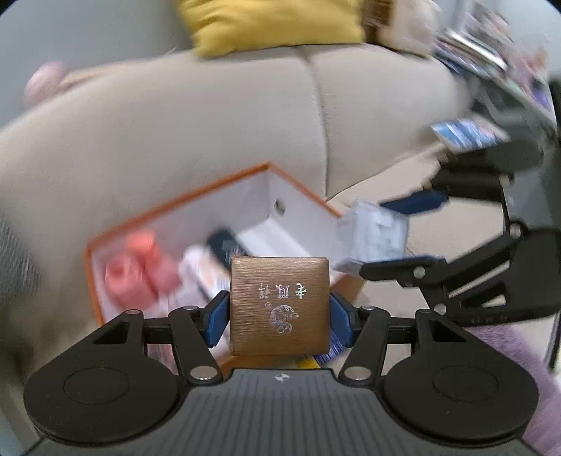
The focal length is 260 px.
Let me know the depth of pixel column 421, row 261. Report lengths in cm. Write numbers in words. fourteen centimetres
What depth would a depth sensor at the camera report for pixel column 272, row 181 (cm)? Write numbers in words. forty-one centimetres
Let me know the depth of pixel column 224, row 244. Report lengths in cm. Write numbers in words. forty centimetres
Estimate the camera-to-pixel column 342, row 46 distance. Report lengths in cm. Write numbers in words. forty-four centimetres
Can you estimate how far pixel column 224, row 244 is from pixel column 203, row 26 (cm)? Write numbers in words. thirty-six centimetres
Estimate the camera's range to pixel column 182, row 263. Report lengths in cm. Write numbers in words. thirty-nine centimetres
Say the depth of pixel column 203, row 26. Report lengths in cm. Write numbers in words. thirty centimetres
